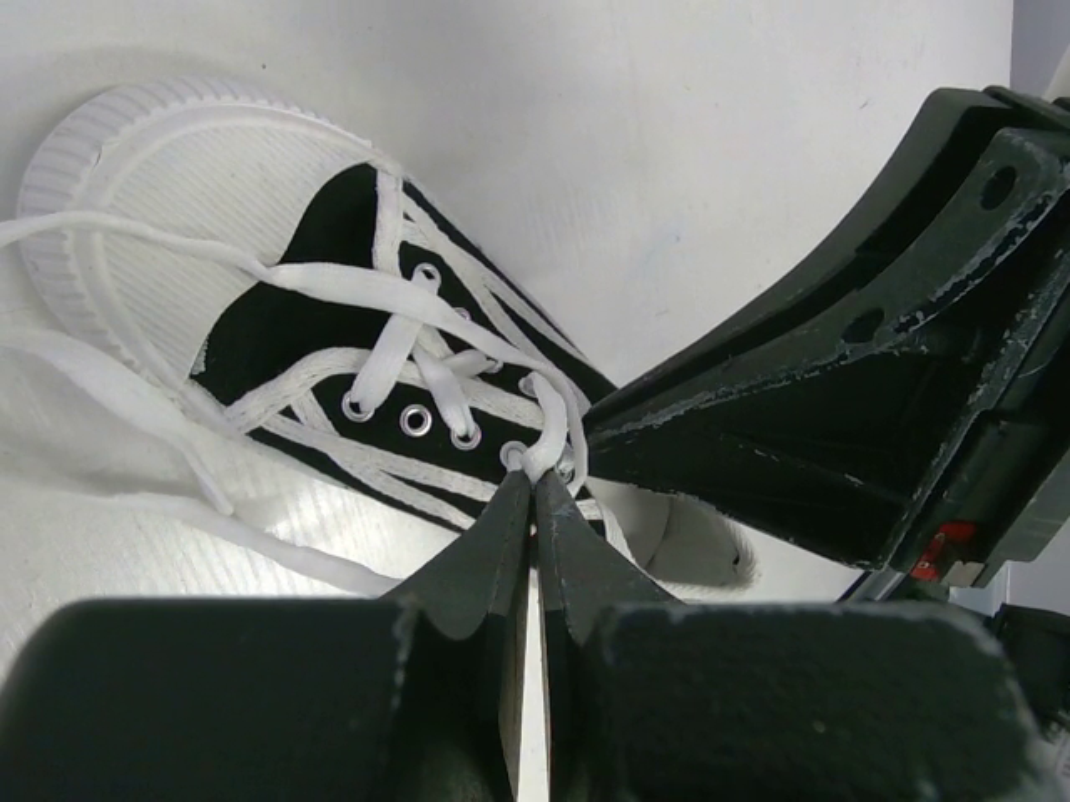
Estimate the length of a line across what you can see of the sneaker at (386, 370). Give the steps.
True span ≈ 8.3 cm
Edge pixels: (347, 486), (440, 212)
Span in the image = sqrt((440 - 347)^2 + (486 - 212)^2) = 289 px
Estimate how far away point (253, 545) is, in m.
0.208
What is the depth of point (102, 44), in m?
0.166
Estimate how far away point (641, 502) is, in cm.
27.3
